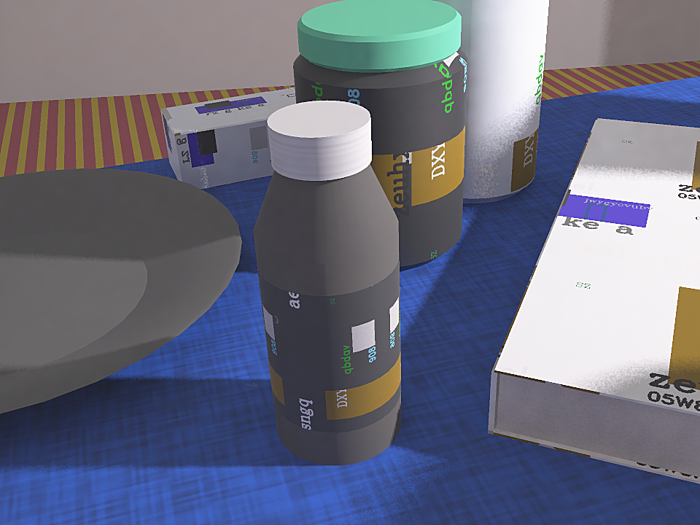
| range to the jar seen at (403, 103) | 333 mm |
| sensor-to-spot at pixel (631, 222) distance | 353 mm |
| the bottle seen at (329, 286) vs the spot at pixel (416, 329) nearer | The bottle seen at (329, 286) |
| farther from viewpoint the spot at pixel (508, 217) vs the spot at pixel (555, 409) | The spot at pixel (508, 217) |
